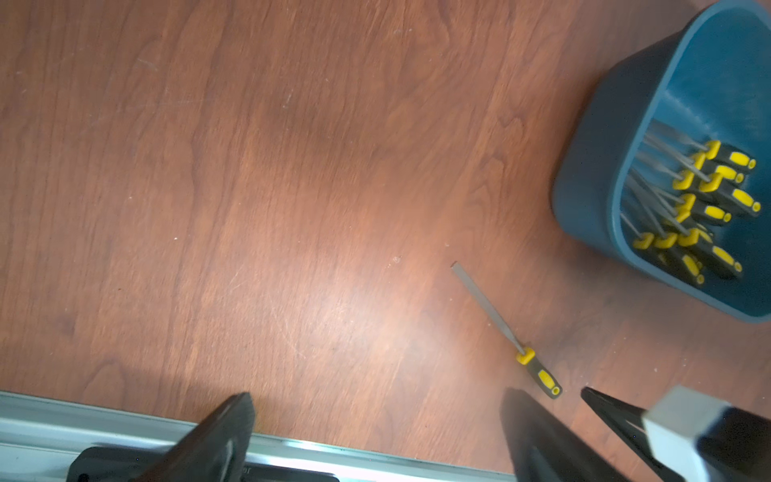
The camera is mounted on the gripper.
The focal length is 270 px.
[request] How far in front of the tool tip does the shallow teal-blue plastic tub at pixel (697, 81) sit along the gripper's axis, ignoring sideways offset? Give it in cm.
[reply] 20.0 centimetres.
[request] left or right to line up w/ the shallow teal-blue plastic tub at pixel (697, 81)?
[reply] Right.
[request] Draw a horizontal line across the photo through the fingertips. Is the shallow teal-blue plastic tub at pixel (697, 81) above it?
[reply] Yes.
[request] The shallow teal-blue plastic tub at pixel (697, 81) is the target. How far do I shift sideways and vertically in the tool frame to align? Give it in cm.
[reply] 26.8 centimetres to the right; 10.3 centimetres up.
